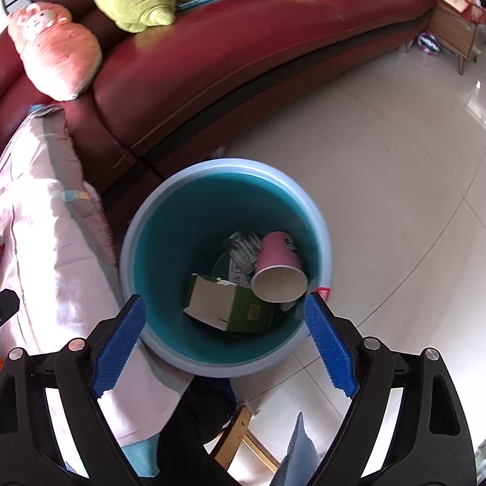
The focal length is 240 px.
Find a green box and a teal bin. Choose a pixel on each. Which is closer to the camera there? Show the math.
Green box: at (225, 305), depth ≈ 29.7 cm
Teal bin: at (176, 233), depth ≈ 33.3 cm
Compare the depths: 29.7 < 33.3
Closer: green box
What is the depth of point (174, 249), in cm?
34.3
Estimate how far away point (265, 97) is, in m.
0.564
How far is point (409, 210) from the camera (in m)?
0.562
